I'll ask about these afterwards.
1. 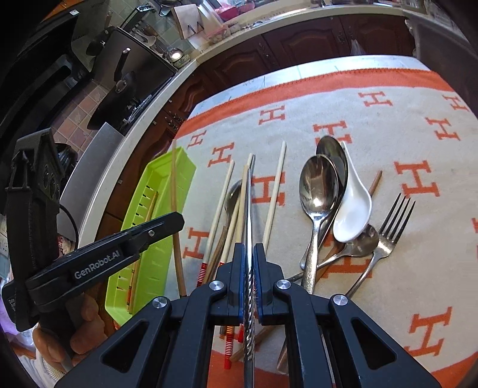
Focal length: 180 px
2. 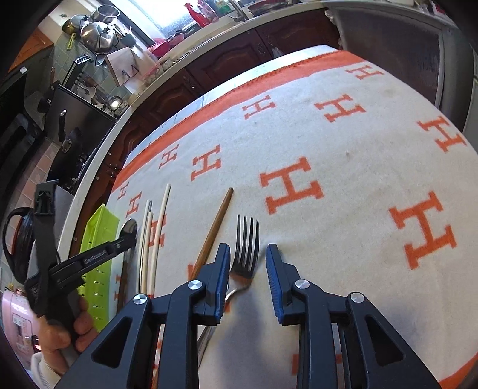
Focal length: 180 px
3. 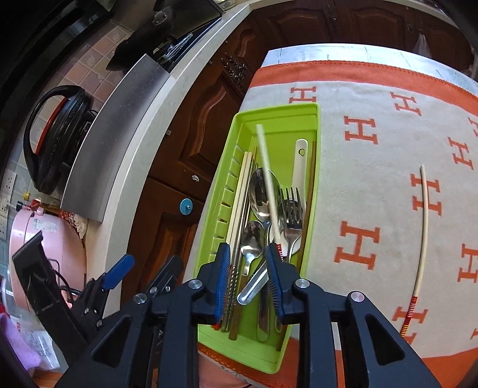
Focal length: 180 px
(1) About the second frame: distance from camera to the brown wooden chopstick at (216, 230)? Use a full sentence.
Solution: The brown wooden chopstick at (216, 230) appears at a camera distance of 16.3cm.
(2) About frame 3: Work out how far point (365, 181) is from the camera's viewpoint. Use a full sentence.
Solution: The depth of point (365, 181) is 17.8cm.
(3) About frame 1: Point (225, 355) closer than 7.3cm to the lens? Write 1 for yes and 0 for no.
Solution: 0
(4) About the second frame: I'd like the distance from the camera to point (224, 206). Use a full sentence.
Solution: The distance between the lens and point (224, 206) is 17.1cm.
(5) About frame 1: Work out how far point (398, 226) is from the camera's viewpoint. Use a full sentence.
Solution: The depth of point (398, 226) is 12.2cm.
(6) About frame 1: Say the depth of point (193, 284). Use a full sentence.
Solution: Point (193, 284) has a depth from the camera of 20.0cm.
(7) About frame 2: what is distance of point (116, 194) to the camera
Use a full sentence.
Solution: Point (116, 194) sits 37.9cm from the camera.
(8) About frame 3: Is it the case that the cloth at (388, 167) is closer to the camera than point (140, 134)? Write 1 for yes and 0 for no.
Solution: 1
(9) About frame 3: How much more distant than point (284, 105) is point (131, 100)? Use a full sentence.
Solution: The additional distance from the camera to point (131, 100), beyond point (284, 105), is 5.7cm.
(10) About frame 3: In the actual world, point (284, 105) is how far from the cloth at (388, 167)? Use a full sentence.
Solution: From point (284, 105) to the cloth at (388, 167) it is 15.0cm.
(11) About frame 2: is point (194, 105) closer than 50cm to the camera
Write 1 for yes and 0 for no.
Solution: 1
